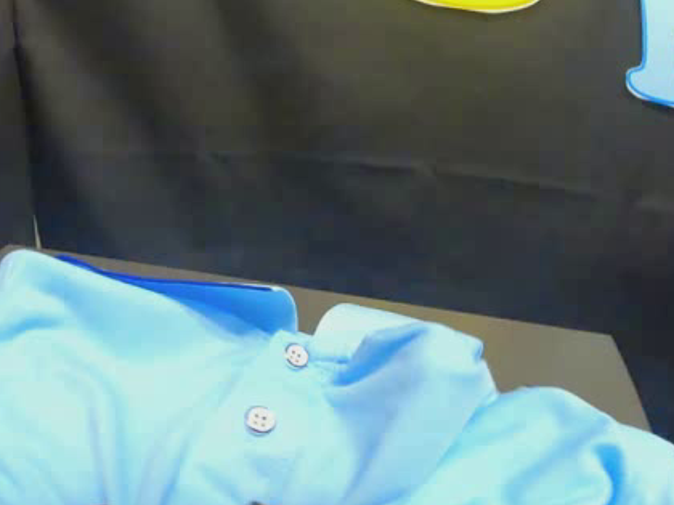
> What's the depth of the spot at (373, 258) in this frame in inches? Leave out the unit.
31.7
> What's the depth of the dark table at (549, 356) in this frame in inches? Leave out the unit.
10.4
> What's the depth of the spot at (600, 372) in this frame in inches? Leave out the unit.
10.0
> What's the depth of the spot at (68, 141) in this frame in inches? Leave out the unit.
26.0
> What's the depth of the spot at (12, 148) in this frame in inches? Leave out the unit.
24.3
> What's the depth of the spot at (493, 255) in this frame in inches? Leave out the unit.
30.8
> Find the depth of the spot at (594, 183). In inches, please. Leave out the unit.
28.2
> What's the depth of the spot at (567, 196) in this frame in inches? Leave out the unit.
28.8
